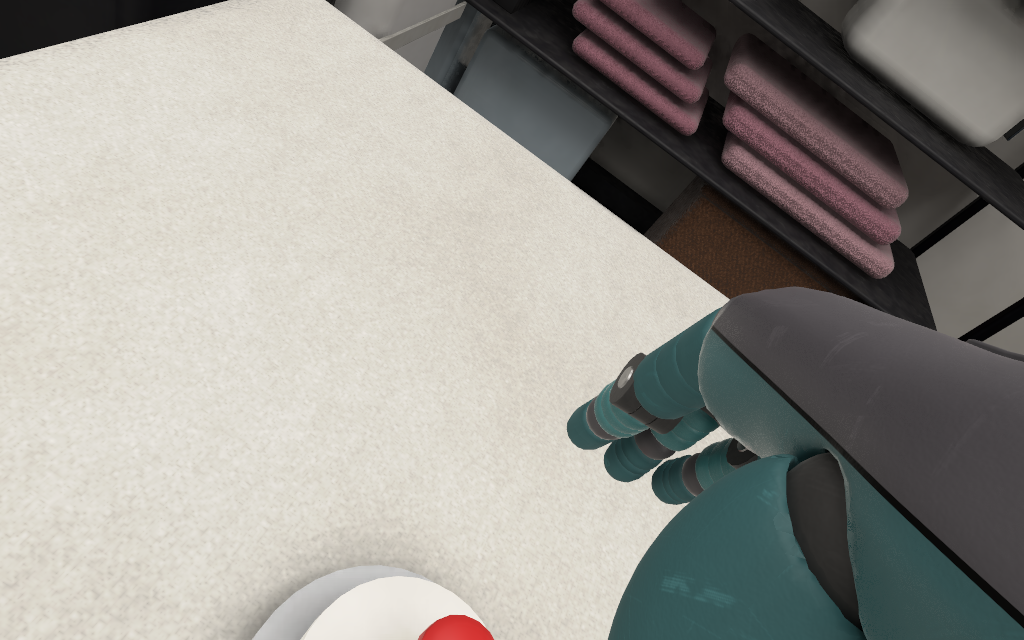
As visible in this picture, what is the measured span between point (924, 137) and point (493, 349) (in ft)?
4.986

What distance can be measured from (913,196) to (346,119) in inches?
88.70

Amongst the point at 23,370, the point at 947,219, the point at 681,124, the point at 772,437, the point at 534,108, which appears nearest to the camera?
the point at 772,437

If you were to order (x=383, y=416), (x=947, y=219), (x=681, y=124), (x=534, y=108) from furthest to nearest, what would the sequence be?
(x=947, y=219)
(x=534, y=108)
(x=681, y=124)
(x=383, y=416)

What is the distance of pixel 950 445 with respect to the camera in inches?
2.42

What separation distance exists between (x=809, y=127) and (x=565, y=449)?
4.862 feet

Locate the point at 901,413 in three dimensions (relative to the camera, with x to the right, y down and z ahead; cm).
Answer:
(4.2, 1.0, 6.9)

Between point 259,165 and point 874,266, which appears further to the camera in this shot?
point 874,266

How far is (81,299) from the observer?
43.7 cm

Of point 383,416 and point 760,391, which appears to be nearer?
point 760,391

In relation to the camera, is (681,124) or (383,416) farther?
(681,124)

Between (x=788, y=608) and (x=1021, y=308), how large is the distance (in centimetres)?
206.3

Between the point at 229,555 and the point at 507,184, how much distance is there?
538 millimetres

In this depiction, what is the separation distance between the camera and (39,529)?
34.7 cm

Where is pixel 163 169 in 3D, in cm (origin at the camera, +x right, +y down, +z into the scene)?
(-29.4, -12.7, 54.1)

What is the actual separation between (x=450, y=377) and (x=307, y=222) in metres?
0.195

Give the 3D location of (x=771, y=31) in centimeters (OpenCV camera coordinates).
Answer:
(61.8, -68.7, 152.6)

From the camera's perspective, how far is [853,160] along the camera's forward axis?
5.587 ft

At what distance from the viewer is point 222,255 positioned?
20.35 inches

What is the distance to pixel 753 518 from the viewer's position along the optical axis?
0.251ft

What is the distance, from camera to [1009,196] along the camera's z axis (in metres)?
1.683

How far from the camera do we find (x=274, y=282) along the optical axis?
52.6cm

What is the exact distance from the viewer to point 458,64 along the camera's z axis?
2.214 metres
